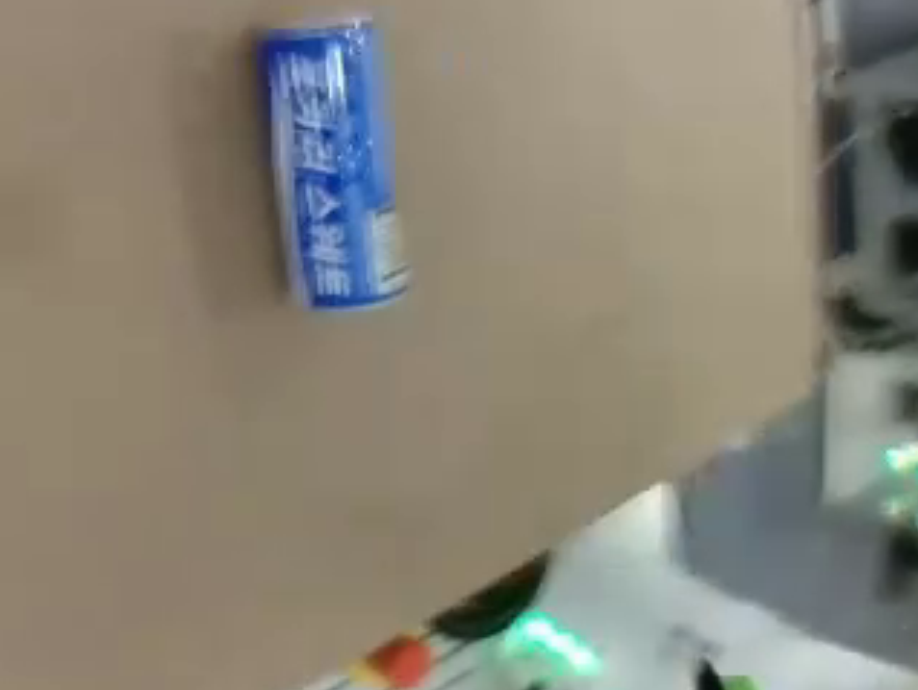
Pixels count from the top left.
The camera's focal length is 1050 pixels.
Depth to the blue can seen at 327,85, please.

42.9 cm

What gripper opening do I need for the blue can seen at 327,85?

5.2 cm

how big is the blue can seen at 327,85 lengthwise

12.5 cm

